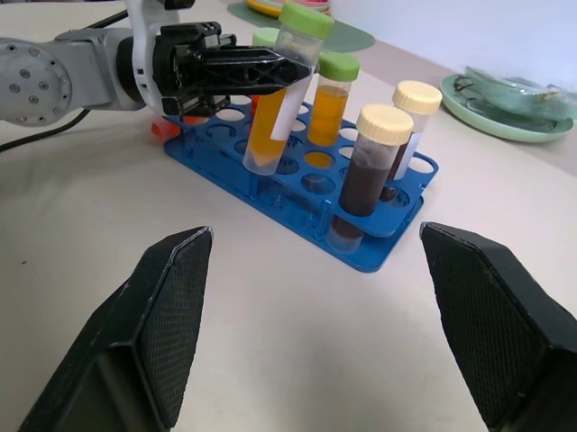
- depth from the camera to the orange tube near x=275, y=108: 25 cm
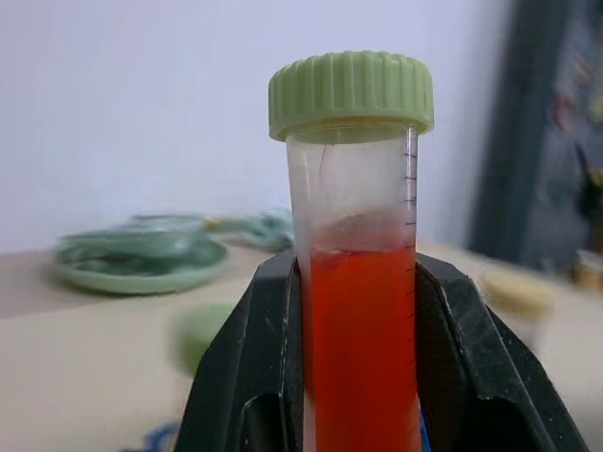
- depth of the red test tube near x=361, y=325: 8 cm
